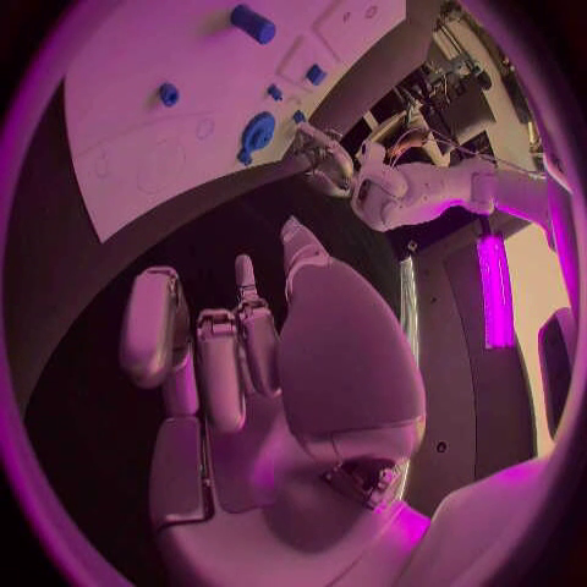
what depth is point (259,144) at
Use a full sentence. In this image, the depth of point (259,144) is roughly 21.9 cm.
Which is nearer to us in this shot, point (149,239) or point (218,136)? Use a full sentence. Checking point (149,239) against point (218,136), the one with less depth is point (218,136).
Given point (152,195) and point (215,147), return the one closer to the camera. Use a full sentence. From the camera's viewpoint, the closer of point (152,195) and point (215,147) is point (152,195).
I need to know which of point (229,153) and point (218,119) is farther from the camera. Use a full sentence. Measured from the camera, the farther of point (229,153) and point (218,119) is point (229,153).
